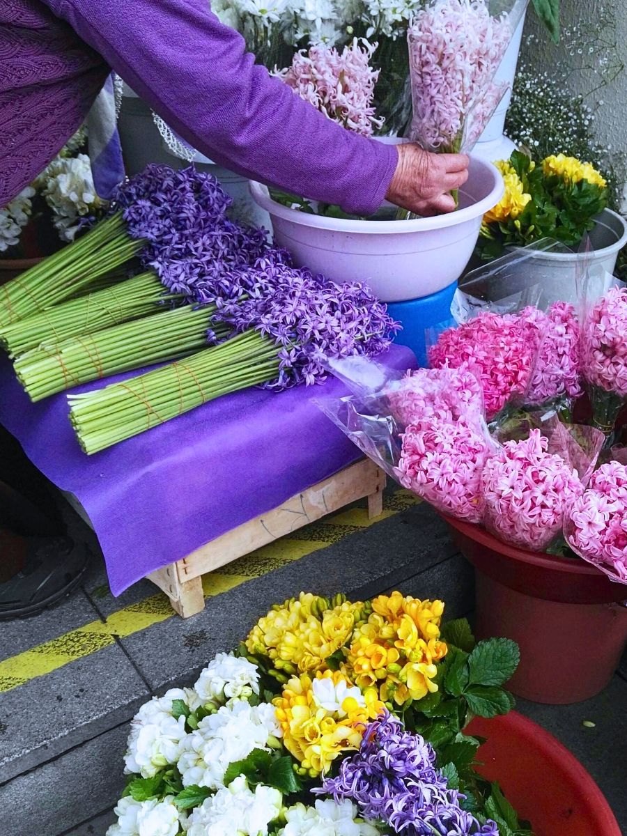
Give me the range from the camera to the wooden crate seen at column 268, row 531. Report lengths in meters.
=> 1.80 m.
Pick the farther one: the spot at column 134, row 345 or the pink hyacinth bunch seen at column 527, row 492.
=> The spot at column 134, row 345.
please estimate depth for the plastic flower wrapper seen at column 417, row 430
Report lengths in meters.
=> 1.49 m.
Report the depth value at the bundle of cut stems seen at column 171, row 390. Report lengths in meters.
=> 1.66 m.
